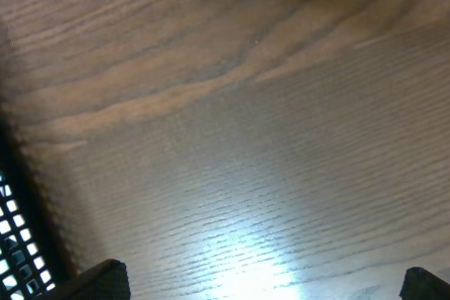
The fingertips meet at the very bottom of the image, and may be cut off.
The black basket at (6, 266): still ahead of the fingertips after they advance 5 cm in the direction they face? Yes
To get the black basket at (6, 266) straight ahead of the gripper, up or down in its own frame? Down
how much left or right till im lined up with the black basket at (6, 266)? Left 17.9 cm
